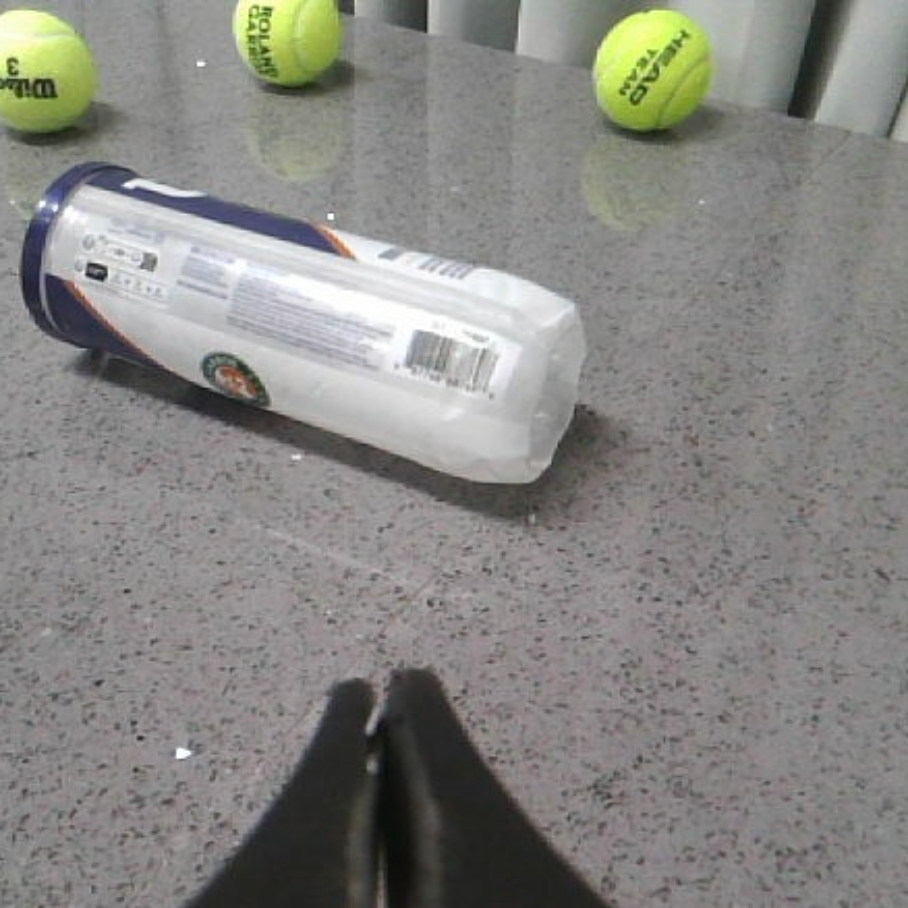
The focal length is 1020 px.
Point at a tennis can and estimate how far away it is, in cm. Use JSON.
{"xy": [309, 320], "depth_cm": 36.1}
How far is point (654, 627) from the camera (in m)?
0.329
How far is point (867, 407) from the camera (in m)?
0.414
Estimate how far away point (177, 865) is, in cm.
27.1
